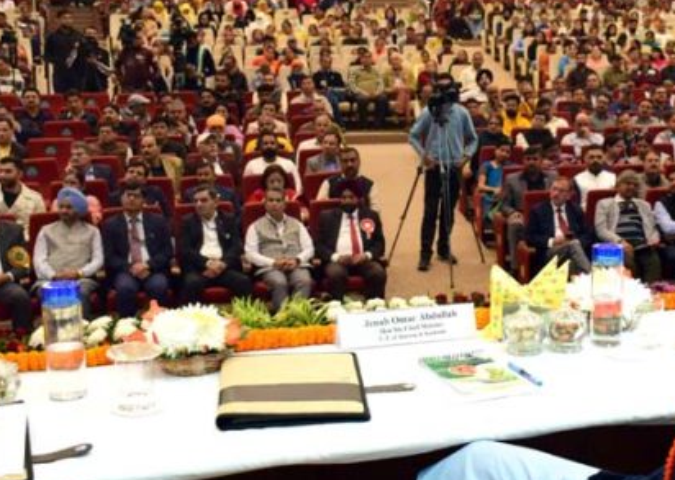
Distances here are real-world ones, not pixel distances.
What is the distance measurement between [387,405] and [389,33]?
45.9 ft

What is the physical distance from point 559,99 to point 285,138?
11.3ft

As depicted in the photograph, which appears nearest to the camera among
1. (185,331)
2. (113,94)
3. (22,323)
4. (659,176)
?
(185,331)

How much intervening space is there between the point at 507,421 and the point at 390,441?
265 mm

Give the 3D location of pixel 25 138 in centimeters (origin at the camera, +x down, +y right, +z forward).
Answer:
(-81, -250, 909)

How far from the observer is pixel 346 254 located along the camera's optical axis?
6064 millimetres

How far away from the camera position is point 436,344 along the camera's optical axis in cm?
287

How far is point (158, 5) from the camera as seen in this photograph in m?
16.9

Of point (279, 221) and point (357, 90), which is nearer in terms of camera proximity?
point (279, 221)

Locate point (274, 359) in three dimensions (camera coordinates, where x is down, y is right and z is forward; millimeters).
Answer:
(290, -152, 2672)

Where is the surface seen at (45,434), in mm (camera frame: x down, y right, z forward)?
(406, -606, 2323)

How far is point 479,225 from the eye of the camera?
7.65m

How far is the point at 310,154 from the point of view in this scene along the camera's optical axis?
8006 millimetres

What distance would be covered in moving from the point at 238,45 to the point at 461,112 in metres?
8.91

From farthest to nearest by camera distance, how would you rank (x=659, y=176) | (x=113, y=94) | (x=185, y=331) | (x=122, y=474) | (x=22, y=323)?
(x=113, y=94)
(x=659, y=176)
(x=22, y=323)
(x=185, y=331)
(x=122, y=474)

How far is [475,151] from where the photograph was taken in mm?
8076

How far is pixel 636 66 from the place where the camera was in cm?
1326

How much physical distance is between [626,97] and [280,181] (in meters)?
6.13

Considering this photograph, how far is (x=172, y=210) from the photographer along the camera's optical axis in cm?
656

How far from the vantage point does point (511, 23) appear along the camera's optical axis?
16692 millimetres

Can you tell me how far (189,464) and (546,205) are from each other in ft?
14.8

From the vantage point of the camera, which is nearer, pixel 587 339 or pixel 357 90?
pixel 587 339

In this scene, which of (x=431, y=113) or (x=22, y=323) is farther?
(x=431, y=113)
